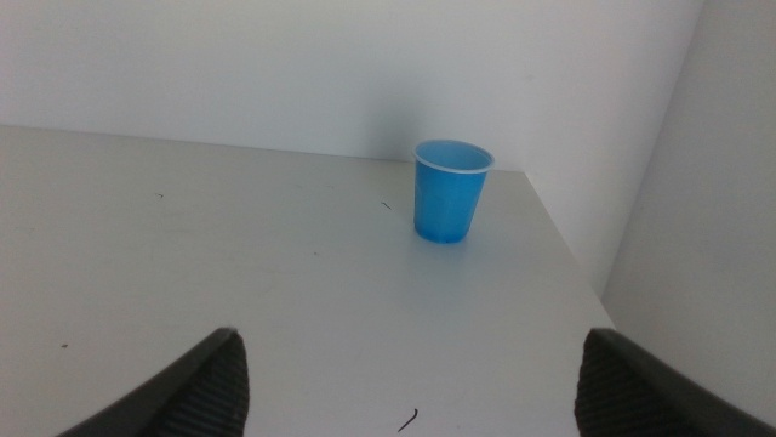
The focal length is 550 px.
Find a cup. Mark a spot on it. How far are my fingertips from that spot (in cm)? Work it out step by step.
Where the fingertips would meet: pixel (418, 363), depth ≈ 11.9 cm
Cup: pixel (449, 198), depth ≈ 46.7 cm
Ahead = object depth − fingertip depth = 46.7 − 11.9 = 34.8 cm
Right of the fingertips ≈ 4.5 cm
Down from the fingertips ≈ -4.8 cm
Straight-line distance = √(ahead² + right² + down²) = √(34.8² + 4.5² + (-4.8)²) = 35.4 cm
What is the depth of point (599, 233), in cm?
72.0
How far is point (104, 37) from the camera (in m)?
0.576
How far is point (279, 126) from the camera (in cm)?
63.6
